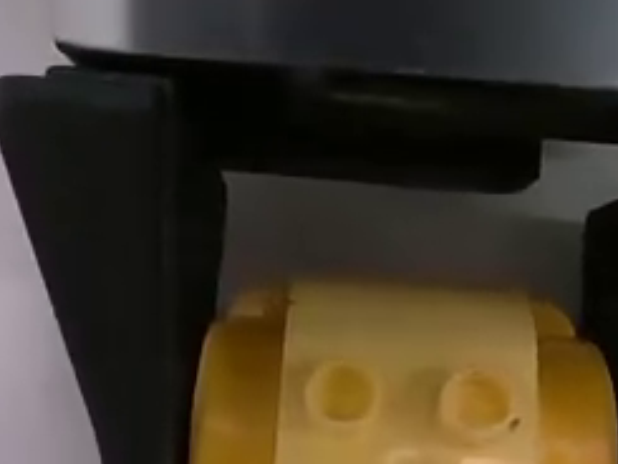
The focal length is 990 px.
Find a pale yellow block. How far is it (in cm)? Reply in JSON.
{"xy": [407, 414], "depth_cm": 12.0}
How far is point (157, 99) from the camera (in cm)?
10.6
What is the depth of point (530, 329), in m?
0.124
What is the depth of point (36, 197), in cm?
11.1
